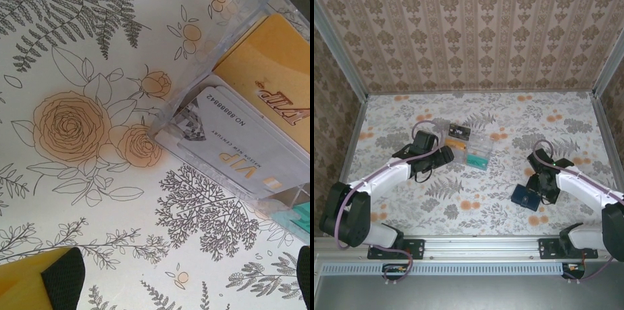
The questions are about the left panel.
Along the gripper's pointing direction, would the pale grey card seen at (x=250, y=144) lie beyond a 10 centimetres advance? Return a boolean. False
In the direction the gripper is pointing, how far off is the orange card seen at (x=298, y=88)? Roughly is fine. Around 0.06 metres to go.
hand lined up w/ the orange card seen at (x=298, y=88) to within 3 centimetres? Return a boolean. False
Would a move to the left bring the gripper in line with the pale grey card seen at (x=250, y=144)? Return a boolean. False
